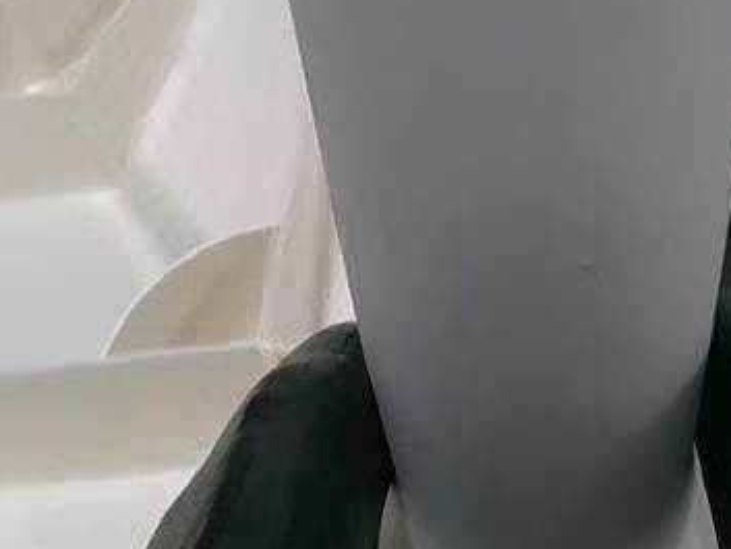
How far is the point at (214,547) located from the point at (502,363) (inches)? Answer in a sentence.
I get 1.0 in.
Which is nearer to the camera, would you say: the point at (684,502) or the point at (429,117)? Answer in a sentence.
It's the point at (429,117).
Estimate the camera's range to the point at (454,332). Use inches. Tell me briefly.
Depth: 2.7 in.
